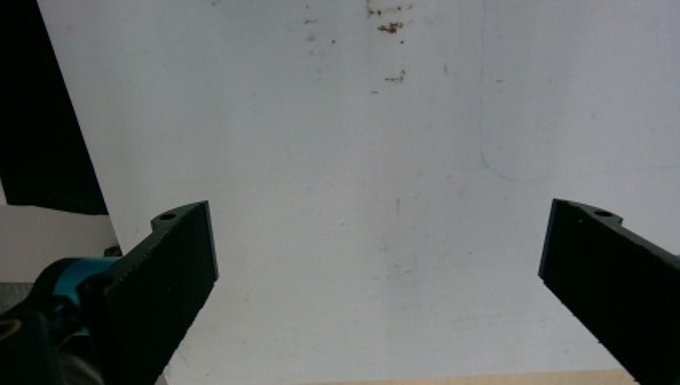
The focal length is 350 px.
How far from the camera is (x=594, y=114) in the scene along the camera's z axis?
251 millimetres

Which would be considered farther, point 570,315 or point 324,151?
point 570,315

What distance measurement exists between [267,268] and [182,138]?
0.127m

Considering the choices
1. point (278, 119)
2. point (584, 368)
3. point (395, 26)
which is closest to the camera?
point (395, 26)

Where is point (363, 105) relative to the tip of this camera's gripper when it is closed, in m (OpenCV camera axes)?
(0.008, -0.069, 0.141)

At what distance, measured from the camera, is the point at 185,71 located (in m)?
0.249

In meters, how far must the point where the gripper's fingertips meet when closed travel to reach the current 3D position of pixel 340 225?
0.174

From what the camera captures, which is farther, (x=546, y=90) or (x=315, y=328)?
(x=315, y=328)

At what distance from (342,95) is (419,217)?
113 millimetres

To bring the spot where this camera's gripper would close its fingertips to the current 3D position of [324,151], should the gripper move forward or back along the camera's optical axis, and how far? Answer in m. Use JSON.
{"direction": "forward", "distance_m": 0.153}

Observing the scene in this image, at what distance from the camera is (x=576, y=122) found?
25.3 centimetres

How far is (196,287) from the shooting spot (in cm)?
8.8

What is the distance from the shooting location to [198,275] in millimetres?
89

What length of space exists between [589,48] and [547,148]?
0.071 meters

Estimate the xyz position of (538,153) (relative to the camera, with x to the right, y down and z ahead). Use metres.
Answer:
(0.150, -0.029, 0.262)

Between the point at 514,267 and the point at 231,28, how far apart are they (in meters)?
0.289

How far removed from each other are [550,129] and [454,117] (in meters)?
0.072

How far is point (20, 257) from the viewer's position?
41.62 inches

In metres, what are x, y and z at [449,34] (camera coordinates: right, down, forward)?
(0.075, -0.107, 0.236)

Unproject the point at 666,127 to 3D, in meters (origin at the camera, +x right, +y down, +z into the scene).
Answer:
(0.239, -0.047, 0.253)

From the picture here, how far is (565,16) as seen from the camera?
0.231m

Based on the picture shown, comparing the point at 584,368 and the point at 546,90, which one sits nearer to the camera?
the point at 546,90

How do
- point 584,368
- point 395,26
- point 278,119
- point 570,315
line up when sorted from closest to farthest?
point 395,26 < point 278,119 < point 570,315 < point 584,368

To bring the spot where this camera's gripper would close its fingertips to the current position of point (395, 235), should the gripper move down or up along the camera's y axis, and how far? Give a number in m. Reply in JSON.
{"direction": "down", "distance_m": 0.029}

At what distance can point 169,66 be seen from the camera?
24.8cm

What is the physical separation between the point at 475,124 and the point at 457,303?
0.158 meters

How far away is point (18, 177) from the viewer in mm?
355
